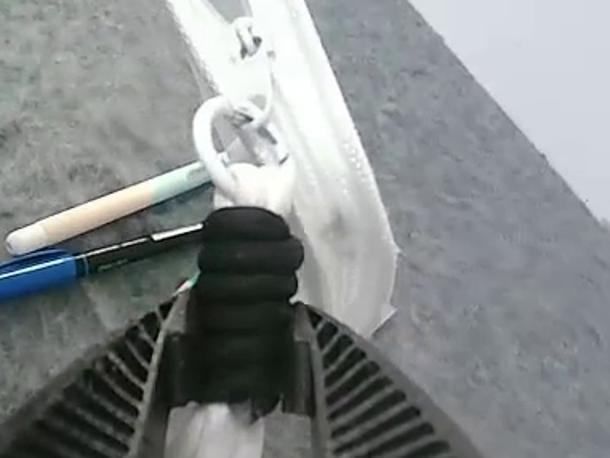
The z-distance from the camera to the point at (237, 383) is 12cm.
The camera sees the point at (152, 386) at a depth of 10cm.
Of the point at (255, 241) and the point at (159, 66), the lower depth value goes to the point at (255, 241).
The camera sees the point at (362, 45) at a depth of 51cm.
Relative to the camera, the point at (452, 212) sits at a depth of 46cm.
